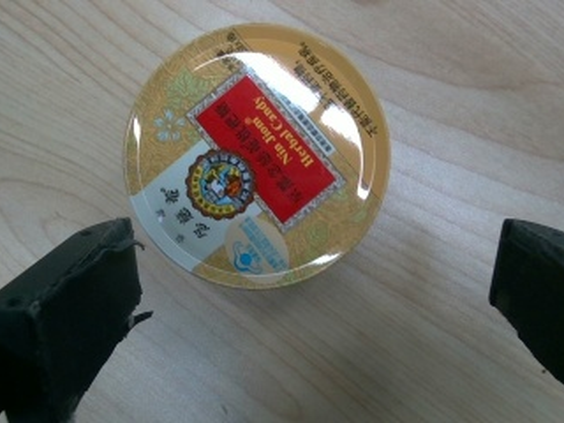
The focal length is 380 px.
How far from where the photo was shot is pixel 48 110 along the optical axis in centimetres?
12.7

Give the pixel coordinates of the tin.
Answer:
[259,154]

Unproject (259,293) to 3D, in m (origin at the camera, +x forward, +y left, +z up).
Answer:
(0.123, 0.007, -0.026)

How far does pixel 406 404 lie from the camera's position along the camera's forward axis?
0.12 m

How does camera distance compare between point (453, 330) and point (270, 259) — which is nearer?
point (270, 259)

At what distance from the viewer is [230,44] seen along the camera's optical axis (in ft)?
0.33

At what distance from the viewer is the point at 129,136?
0.331 feet

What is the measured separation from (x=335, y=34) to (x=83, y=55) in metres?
0.08

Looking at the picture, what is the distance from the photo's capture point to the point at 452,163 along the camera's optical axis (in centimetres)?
12.2

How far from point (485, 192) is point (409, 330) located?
0.164ft

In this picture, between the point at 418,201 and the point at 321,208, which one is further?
the point at 418,201

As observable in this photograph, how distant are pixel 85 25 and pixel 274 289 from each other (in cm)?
10.8

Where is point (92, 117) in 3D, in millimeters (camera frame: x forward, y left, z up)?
(126, 63, 31)

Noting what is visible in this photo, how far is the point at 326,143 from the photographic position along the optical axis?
0.323ft

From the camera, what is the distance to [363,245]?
12.2 centimetres

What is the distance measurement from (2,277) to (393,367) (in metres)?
0.13

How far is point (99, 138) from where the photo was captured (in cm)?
12.6
